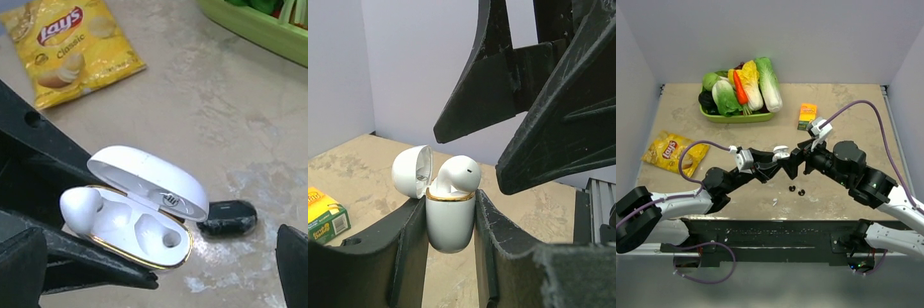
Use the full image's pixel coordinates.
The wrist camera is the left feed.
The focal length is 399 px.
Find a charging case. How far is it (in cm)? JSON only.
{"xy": [135, 231], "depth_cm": 16.1}
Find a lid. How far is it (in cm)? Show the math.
Location: (145, 173)
Edge pixels: (97, 152), (207, 208)
Span in pixels = sqrt((207 - 97)^2 + (208 - 152)^2) = 123 px
True span ≈ 4.9 cm
Depth = focal length * true span / span in pixels = 399 * 4.9 / 123 = 15.9 cm
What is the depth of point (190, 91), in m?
0.548
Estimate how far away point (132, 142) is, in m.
0.530
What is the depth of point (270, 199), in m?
0.456
